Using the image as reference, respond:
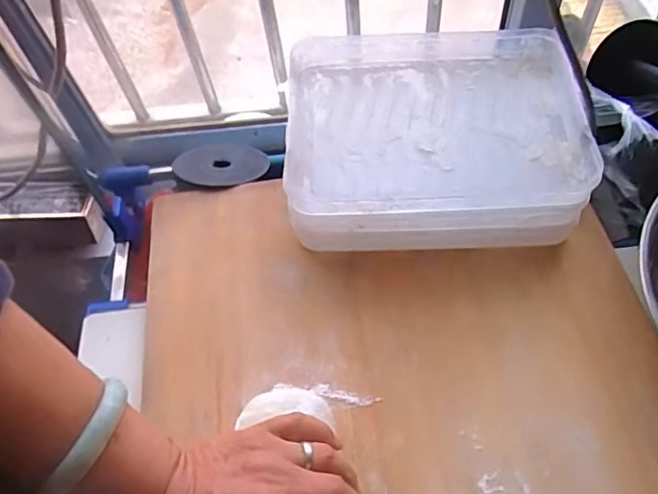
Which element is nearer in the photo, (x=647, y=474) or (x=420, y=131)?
(x=647, y=474)

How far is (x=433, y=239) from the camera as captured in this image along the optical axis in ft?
1.656

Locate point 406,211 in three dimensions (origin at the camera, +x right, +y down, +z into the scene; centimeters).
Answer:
(6.8, -3.1, 46.5)

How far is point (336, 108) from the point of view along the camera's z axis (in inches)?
21.32

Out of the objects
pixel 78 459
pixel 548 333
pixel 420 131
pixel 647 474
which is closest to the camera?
pixel 78 459

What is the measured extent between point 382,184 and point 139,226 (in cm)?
32.8

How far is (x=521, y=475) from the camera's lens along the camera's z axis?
40.4cm

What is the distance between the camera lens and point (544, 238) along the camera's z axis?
1.643 feet

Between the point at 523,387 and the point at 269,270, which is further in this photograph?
the point at 269,270

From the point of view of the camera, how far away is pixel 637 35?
57.3 centimetres

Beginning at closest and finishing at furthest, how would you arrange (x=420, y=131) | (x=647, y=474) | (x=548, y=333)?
(x=647, y=474) → (x=548, y=333) → (x=420, y=131)

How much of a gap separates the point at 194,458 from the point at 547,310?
12.61 inches

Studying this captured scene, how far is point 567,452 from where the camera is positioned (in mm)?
408

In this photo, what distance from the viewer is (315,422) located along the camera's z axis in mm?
380

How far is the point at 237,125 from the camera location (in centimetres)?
78.6

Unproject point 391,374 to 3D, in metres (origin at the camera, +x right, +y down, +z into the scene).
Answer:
(0.054, 0.109, 0.457)

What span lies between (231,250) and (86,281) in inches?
13.14

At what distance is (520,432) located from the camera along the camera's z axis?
0.421 m

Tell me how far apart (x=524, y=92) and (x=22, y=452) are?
0.505 m

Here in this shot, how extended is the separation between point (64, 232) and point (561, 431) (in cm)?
65.9

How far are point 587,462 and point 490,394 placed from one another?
0.086 metres

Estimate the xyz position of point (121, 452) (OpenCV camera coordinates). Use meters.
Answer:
(-0.120, 0.119, 0.318)

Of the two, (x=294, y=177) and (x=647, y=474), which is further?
(x=294, y=177)
